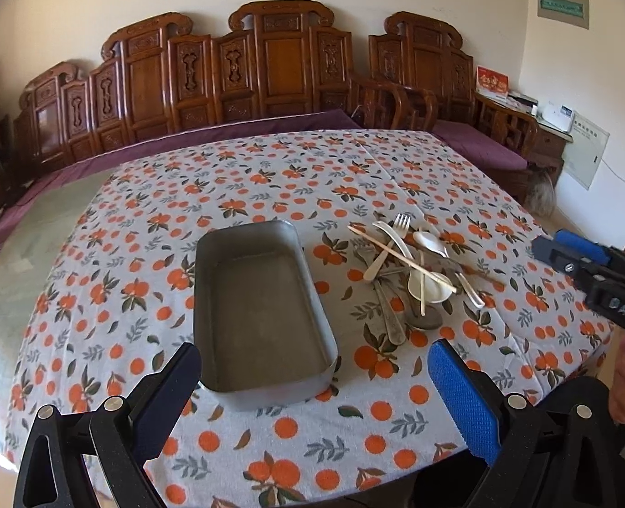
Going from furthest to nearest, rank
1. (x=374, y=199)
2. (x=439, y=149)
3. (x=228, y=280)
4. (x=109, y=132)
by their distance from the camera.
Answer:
(x=109, y=132) → (x=439, y=149) → (x=374, y=199) → (x=228, y=280)

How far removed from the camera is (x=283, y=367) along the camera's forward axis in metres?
0.262

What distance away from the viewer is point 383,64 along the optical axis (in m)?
1.215

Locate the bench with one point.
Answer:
[64,171]

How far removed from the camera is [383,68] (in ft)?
4.031

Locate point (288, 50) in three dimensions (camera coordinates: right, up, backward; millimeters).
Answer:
(-118, 1004, -1112)

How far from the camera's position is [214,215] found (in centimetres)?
45.1

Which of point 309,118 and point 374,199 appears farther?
point 309,118

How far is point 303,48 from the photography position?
111.7cm

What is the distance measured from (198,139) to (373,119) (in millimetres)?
743

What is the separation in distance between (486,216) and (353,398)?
43.1 cm

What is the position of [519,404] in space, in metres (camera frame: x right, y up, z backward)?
(0.063, -0.045, -0.059)

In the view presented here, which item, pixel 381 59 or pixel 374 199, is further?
pixel 381 59

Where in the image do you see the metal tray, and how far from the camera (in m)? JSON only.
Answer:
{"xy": [260, 310], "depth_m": 0.312}

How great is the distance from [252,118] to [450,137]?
0.934m

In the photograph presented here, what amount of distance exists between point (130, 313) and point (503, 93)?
2131 mm

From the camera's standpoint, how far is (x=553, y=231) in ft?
4.159

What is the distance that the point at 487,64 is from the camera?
4.092ft

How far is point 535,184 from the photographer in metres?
1.326
